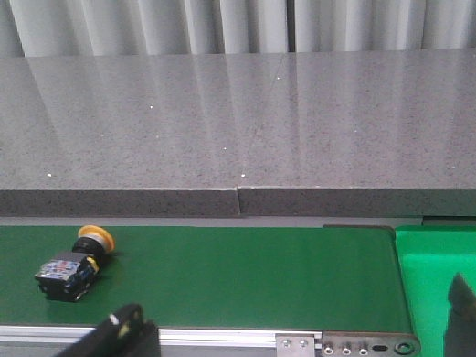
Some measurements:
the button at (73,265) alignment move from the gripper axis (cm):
left: 21, down: 13
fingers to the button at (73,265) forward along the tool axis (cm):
28
